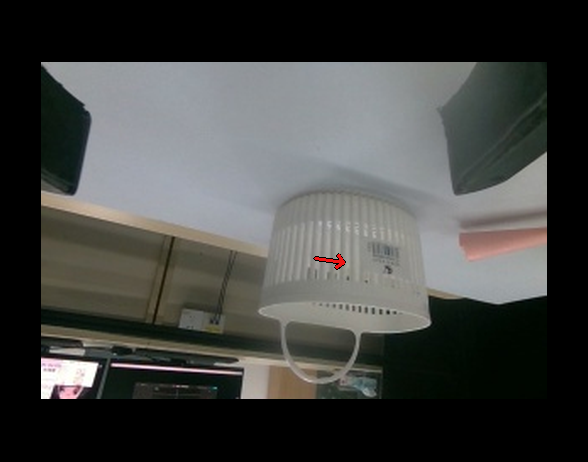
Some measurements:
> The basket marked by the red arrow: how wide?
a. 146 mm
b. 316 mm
a. 146 mm
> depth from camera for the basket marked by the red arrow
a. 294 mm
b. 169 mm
a. 294 mm
